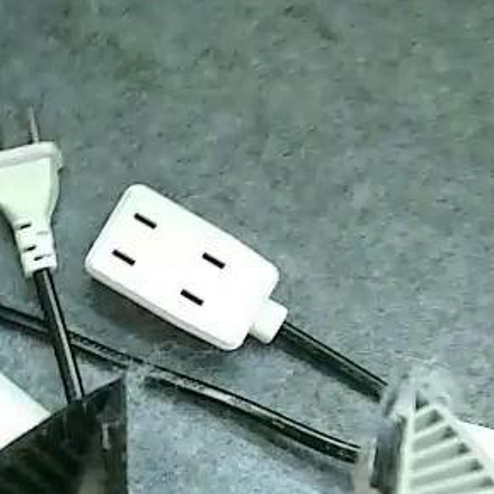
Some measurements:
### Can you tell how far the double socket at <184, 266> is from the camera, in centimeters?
21.1 cm

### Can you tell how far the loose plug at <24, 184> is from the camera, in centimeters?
23.4 cm

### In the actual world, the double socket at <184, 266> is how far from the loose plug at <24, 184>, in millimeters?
60 mm

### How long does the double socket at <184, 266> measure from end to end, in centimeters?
5.3 cm

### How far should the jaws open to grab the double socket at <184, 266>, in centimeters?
3.0 cm

